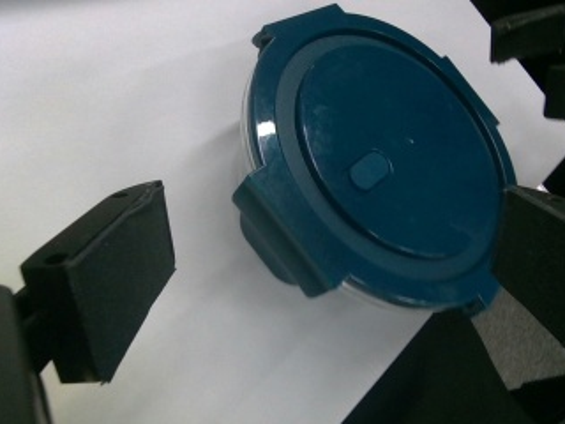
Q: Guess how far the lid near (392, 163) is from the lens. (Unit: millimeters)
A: 164 mm
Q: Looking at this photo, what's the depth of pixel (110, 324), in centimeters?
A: 7.5 cm
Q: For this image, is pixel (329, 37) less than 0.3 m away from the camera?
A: yep
